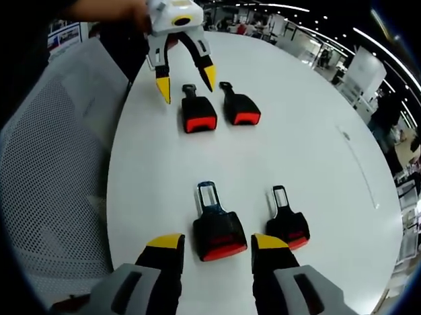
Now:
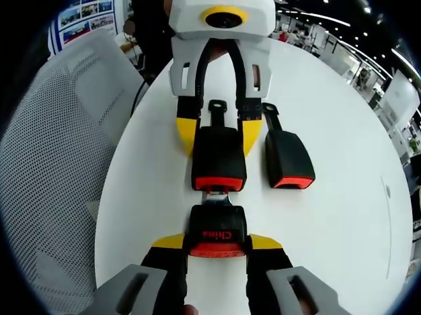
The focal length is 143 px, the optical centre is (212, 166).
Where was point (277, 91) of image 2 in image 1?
[231, 73]
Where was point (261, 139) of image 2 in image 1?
[221, 101]
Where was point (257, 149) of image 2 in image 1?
[219, 106]
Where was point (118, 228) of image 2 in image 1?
[127, 170]
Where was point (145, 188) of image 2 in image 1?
[146, 138]
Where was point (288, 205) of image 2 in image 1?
[247, 135]
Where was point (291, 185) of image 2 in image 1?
[245, 121]
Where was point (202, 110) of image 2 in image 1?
[177, 90]
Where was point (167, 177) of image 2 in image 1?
[161, 129]
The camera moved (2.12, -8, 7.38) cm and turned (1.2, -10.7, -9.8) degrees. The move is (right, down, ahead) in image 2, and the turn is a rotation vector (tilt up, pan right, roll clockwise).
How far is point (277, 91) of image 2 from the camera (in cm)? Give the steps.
Match in image 1: (231, 73)
Lens distortion: too large to triangulate
Depth by eye: about 27.1 cm
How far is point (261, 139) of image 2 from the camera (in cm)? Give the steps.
Match in image 1: (221, 101)
Lens distortion: too large to triangulate
Depth by eye: about 19.4 cm
